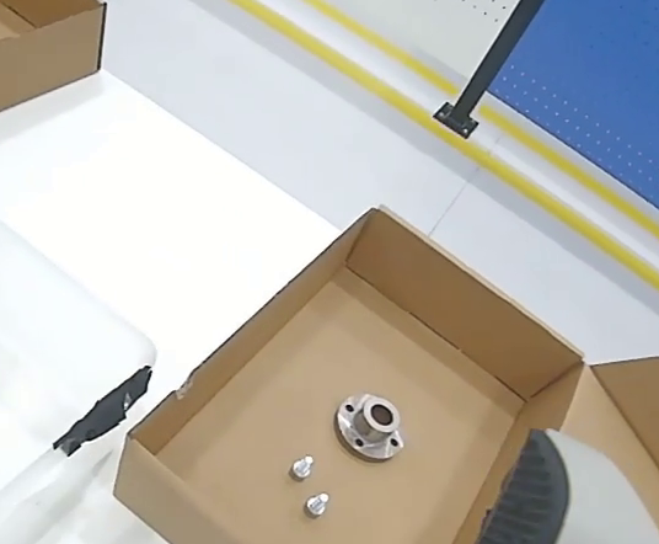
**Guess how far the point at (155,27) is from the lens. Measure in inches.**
around 71.5 in

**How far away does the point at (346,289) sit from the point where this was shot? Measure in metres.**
around 0.540 m

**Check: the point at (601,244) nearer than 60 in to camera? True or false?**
false

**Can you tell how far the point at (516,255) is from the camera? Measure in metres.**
around 1.784 m

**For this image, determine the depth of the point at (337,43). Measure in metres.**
around 2.037 m

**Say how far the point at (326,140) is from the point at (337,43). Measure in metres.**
around 0.429 m

